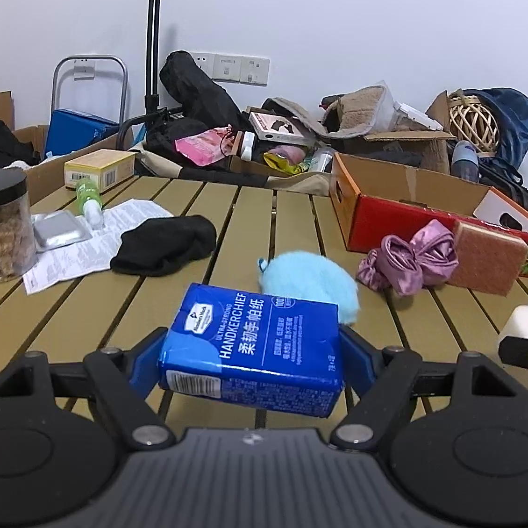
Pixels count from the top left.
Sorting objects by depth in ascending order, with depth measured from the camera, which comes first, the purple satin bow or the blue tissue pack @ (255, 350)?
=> The blue tissue pack.
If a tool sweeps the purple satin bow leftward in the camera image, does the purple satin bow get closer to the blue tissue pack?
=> Yes.
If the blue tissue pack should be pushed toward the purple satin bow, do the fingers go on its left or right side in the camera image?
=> Left.
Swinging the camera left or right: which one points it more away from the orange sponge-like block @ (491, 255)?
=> Left.
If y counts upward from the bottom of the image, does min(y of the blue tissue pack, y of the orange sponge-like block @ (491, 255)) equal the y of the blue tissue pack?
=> Yes.
